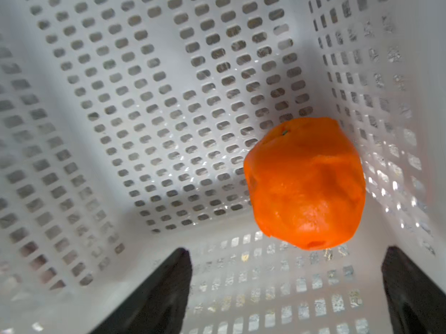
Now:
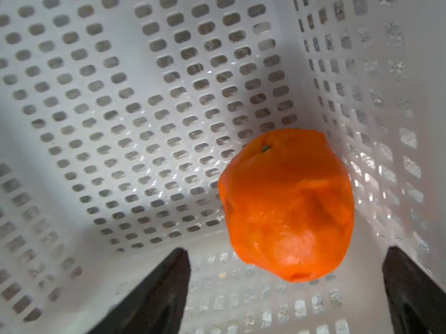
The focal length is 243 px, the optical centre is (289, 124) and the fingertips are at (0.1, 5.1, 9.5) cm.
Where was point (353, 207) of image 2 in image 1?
[364, 186]
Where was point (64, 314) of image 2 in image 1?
[110, 282]
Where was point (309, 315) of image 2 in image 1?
[324, 286]
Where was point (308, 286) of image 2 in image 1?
[322, 260]
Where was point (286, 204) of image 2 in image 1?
[303, 176]
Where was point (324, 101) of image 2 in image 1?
[337, 92]
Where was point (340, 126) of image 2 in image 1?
[351, 113]
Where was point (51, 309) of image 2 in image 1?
[100, 277]
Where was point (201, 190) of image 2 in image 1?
[227, 176]
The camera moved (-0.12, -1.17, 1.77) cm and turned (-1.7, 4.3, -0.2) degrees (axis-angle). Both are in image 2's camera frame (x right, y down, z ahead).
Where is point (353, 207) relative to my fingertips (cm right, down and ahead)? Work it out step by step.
In image 1: (364, 186)
Lens distortion: small
Without the rotation = (364, 186) rotated by (1.7, -4.3, 0.2) degrees = (344, 177)
Parallax in y = 177 - 207 = -30 px
Pixels from centre = 177 - 124 = 53 px
Depth = (focal length * move down - pixels from centre * move ahead) / parallax = (243 * (-1.17) - 53 * 1.77) / (-30) = (-284.31 - 93.81) / (-30) = -378.12 / (-30) = 12.6 cm
Right of the camera: about 3.3 cm
Down from the camera: about 4.0 cm
From the fingertips = (right, down, depth) - fingertips = (3.3, 4.0, 12.6) - (0.1, 5.1, 9.5) = (3.2, -1.1, 3.1) cm
Would the fingertips close on that exact spot? no
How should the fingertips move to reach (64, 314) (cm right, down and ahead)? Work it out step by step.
In image 1: (110, 282)
Lens distortion: small
Without the rotation = (110, 282) rotated by (1.7, -4.3, 0.2) degrees = (83, 280)
Parallax in y = 280 - 314 = -34 px
Pixels from centre = 280 - 124 = 156 px
Depth = (focal length * move down - pixels from centre * move ahead) / parallax = (243 * (-1.17) - 156 * 1.77) / (-34) = (-284.31 - 276.12) / (-34) = -560.43 / (-34) = 16.5 cm
Right of the camera: about -15.3 cm
Down from the camera: about 12.0 cm
From the fingertips = (right, down, depth) - fingertips = (-15.3, 12.0, 16.5) - (0.1, 5.1, 9.5) = (-15.4, 6.9, 7.0) cm
Would the fingertips close on that exact spot? no
